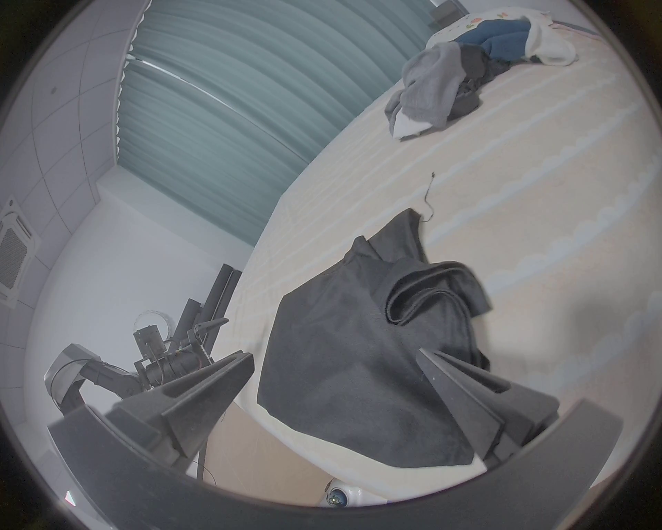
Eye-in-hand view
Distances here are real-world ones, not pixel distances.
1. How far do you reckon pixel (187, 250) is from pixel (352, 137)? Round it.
2.61 m.
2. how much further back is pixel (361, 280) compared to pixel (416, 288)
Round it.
0.07 m.
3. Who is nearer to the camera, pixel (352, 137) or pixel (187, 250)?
Pixel (352, 137).
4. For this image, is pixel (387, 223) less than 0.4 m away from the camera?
Yep.
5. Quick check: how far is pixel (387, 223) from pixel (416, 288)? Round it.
0.13 m.
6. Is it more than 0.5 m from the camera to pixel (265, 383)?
Nope.
